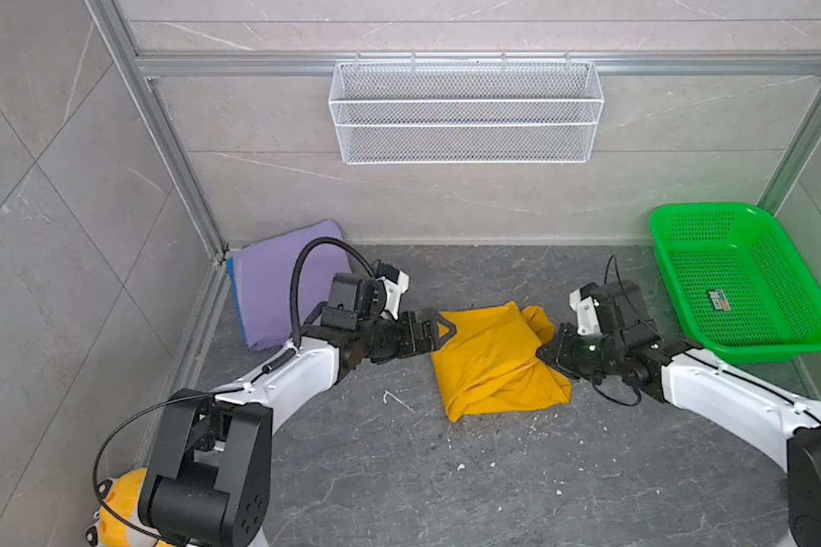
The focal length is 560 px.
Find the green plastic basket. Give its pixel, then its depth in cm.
(740, 296), 114.1 cm
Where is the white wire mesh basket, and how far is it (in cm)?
(376, 118), 90.0 cm
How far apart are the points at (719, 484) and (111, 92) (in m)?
1.175
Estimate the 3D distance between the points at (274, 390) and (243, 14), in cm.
65.3
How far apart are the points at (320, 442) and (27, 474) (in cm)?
39.4
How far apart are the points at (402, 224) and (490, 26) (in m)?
0.465
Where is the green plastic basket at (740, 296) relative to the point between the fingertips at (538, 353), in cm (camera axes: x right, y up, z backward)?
44.8, 9.1, -23.1
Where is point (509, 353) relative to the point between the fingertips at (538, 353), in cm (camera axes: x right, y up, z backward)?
-3.8, -1.1, -9.9
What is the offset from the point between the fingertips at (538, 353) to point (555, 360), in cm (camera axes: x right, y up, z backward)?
0.9, 0.2, 11.1
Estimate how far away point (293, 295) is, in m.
0.714
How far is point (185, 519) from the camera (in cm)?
47.6
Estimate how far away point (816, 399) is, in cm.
105.1
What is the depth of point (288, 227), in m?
1.219
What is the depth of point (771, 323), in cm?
109.4
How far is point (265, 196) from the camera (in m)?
1.165
